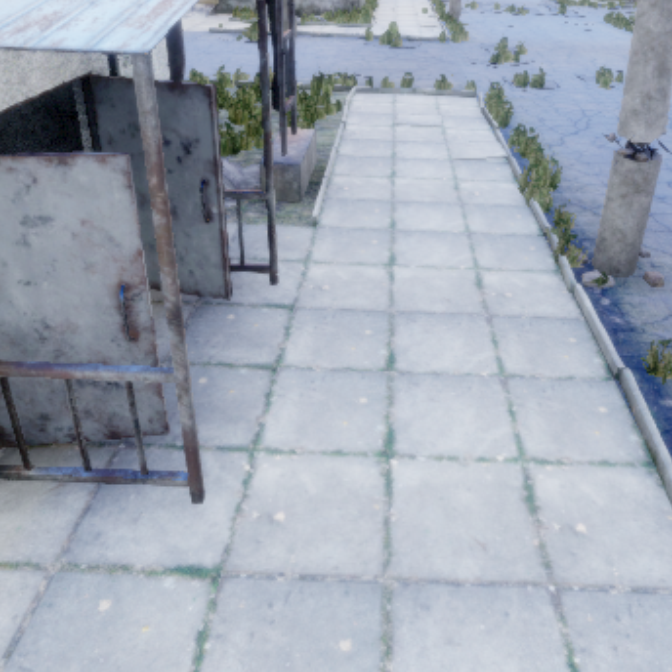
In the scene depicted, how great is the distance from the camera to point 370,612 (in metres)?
3.88

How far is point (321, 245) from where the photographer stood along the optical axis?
774 cm

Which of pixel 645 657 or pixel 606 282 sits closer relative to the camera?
pixel 645 657

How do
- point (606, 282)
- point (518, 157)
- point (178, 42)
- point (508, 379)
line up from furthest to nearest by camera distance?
point (518, 157), point (178, 42), point (606, 282), point (508, 379)

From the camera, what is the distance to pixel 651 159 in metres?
6.42

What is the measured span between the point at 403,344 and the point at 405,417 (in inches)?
39.1

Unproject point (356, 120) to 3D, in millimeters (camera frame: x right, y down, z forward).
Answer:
(438, -4545, 12536)

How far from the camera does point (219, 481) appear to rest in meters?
4.70

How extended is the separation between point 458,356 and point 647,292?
262cm

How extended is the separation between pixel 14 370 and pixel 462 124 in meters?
10.6

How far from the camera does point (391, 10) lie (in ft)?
98.9

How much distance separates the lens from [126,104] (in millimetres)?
5558

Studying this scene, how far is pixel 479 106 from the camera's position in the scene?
13592 mm

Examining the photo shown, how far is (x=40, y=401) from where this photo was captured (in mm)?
4657

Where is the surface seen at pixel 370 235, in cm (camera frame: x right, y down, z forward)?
(46, -133, 797)

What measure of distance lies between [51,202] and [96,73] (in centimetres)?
246

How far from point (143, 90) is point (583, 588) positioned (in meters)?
3.75

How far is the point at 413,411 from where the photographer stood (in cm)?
525

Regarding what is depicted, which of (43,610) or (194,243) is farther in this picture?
(194,243)

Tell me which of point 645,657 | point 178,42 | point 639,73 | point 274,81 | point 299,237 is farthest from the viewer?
point 274,81

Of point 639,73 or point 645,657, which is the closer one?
point 645,657

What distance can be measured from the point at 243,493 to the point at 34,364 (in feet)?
5.27

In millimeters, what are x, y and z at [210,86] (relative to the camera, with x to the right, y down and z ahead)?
(-1087, -2174, 5246)
